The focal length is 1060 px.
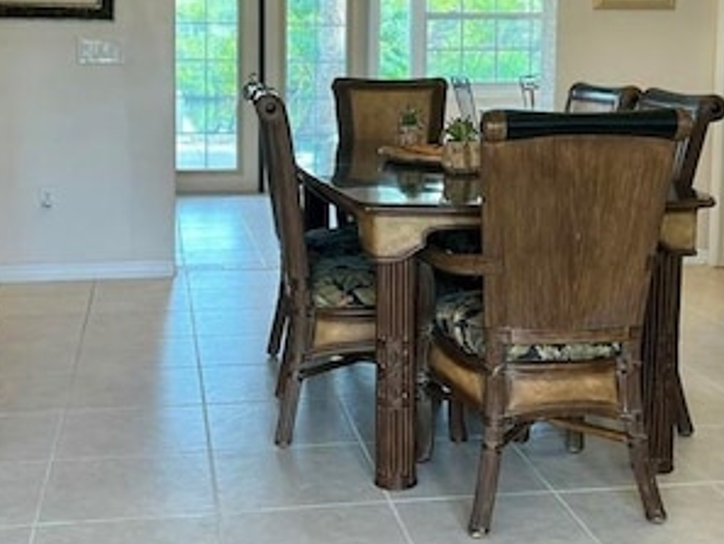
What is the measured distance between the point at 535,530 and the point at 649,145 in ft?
3.26

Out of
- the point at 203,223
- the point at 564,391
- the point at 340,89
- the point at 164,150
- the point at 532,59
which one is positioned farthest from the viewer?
the point at 532,59

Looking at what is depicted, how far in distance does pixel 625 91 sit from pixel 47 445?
84.8 inches

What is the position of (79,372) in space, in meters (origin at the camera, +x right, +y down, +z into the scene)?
(-1.01, 0.35, 3.84)

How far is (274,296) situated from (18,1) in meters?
1.83

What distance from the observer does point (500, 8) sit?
7977 mm

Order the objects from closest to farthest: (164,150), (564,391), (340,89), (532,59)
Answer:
(564,391) → (340,89) → (164,150) → (532,59)

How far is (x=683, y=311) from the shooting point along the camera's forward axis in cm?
477

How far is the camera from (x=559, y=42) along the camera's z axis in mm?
5332

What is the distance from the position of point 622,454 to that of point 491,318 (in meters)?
0.87

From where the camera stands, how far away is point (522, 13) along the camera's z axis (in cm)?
802

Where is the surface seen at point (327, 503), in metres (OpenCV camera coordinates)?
(-0.09, 0.59, 2.83)

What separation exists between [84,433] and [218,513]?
2.35ft

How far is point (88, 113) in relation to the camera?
5034 mm

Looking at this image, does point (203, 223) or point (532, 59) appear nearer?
point (203, 223)

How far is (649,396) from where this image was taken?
297cm

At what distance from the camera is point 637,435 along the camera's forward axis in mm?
2703

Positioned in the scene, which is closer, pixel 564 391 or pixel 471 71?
pixel 564 391

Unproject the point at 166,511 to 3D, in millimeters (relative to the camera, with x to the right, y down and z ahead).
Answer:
(-496, 600, 2773)

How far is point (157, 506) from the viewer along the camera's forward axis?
2800mm

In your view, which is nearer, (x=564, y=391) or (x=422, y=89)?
(x=564, y=391)

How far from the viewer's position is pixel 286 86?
26.2 ft

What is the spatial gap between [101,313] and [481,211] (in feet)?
8.16
